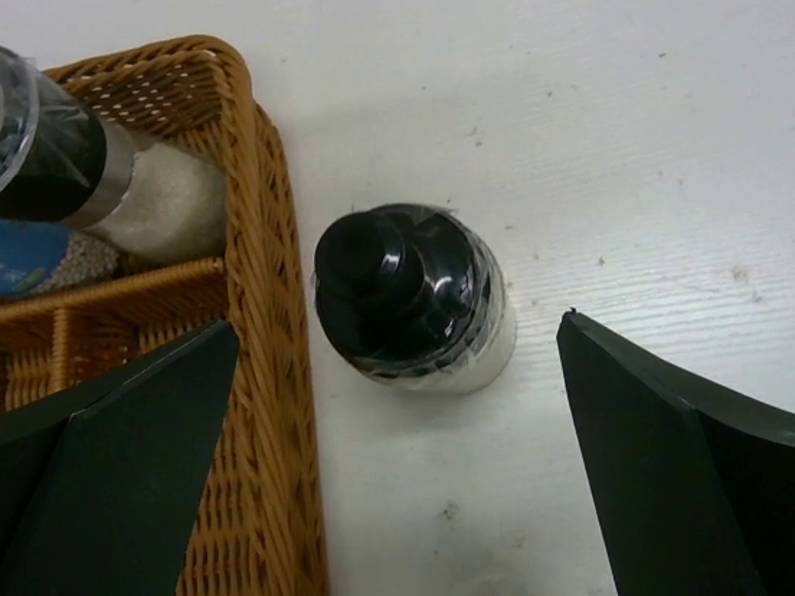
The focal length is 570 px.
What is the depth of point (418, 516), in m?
0.26
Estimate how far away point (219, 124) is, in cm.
32.8
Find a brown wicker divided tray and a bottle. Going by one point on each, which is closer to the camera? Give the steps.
Brown wicker divided tray: at (183, 89), depth ≈ 31.1 cm
Bottle: at (414, 308), depth ≈ 16.8 cm
Comparison: 16.8 < 31.1
Answer: bottle
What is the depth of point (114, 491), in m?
0.09
